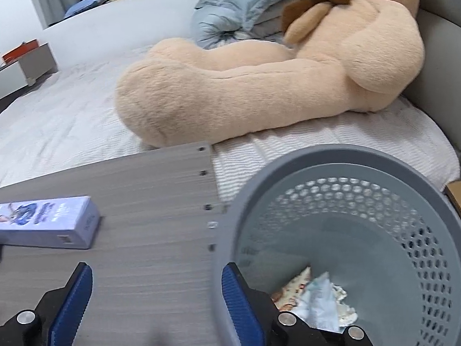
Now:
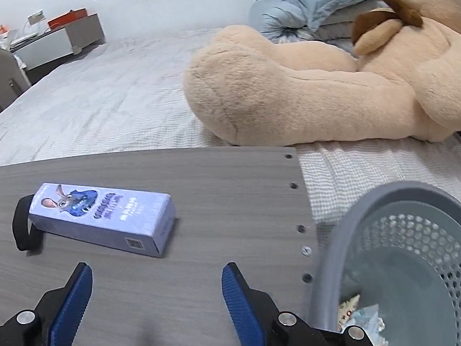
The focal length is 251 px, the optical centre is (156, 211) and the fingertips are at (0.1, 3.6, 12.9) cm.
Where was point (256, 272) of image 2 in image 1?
[167, 249]
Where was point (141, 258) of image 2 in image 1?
[74, 252]
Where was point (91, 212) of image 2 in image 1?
[32, 219]
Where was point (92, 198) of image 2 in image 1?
[33, 209]
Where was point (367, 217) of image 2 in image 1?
[273, 184]
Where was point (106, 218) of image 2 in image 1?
[42, 222]
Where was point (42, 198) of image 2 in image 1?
out of view
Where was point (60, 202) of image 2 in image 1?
[11, 216]
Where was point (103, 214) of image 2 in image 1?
[40, 219]
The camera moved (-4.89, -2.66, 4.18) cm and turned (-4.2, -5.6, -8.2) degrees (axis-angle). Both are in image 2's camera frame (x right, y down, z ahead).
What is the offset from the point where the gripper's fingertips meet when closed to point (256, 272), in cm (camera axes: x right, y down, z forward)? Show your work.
Same point in image 1: (167, 249)
Lens distortion: too large to triangulate
Depth ≈ 17.3 cm
Right of the camera ≈ 7.5 cm
Down from the camera ≈ 4.6 cm
From the fingertips = (right, down, depth) - fingertips = (7.5, 4.6, 17.3) - (0.1, 3.6, 12.9) = (7.4, 1.0, 4.4) cm
Between the fingers? no
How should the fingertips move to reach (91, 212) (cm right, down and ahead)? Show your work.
Same point in image 1: (32, 219)
Lens distortion: too large to triangulate
Depth ≈ 21.1 cm
Right of the camera = (x - centre x) * depth / focal length = (91 - 156) * 21.1 / 251 = -5.5 cm
Down from the camera = (y - centre y) * depth / focal length = (212 - 211) * 21.1 / 251 = 0.1 cm
From the fingertips = (right, down, depth) - fingertips = (-5.5, 0.1, 21.1) - (0.1, 3.6, 12.9) = (-5.6, -3.5, 8.2) cm
Between the fingers? no
